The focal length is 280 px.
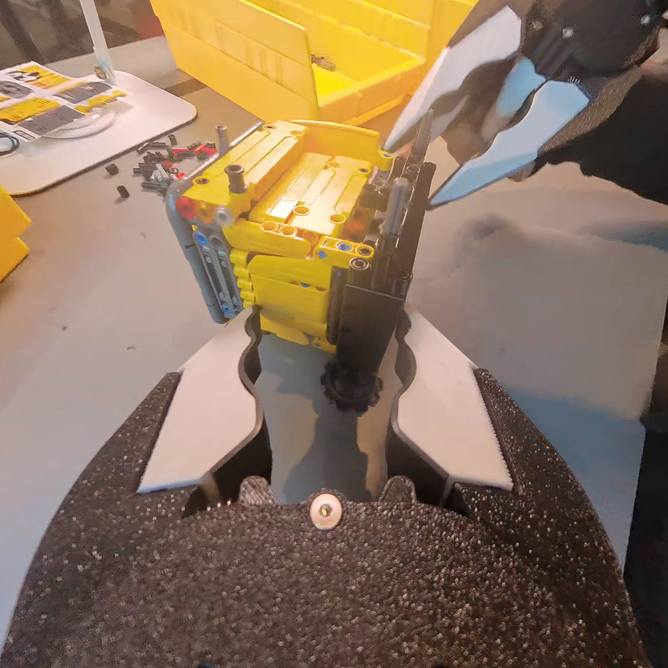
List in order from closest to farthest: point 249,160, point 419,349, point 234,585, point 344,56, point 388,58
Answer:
point 234,585, point 419,349, point 249,160, point 388,58, point 344,56

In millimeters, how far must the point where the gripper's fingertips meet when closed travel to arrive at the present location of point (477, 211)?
242

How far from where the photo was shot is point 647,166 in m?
0.236

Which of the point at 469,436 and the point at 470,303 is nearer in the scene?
the point at 469,436

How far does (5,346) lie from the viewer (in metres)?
0.188

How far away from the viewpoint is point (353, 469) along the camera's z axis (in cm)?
17.0

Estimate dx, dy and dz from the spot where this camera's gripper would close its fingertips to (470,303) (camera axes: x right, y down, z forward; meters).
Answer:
(0.116, -0.011, 0.087)

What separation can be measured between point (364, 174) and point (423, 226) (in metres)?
0.167

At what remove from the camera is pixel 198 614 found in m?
0.040

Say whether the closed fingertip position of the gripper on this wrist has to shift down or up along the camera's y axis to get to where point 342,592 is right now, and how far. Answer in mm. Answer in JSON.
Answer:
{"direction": "down", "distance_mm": 54}

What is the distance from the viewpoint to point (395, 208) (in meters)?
0.097

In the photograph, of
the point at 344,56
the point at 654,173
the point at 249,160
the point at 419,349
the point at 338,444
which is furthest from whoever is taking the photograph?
the point at 344,56

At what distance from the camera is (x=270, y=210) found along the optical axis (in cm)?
11.6

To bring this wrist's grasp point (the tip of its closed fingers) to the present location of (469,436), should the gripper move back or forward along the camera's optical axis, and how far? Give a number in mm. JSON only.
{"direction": "back", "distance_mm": 82}

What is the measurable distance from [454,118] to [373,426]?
22.3 cm

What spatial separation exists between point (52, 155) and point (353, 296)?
373mm

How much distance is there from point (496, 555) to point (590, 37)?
0.256 m

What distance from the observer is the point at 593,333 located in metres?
0.234

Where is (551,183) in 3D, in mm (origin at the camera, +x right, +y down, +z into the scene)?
(261, -181, 337)

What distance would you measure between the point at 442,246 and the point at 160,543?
28.6 cm

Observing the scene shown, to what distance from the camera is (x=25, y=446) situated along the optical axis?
0.528ft

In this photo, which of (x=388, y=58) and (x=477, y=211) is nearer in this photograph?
(x=477, y=211)

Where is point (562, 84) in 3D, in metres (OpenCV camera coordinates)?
(0.128, -0.140, 0.158)

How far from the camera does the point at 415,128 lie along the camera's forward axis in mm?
163

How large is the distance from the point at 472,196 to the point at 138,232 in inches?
13.35

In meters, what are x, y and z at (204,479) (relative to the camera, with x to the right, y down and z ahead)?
(-0.028, 0.032, 0.061)

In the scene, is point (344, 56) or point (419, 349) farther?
point (344, 56)
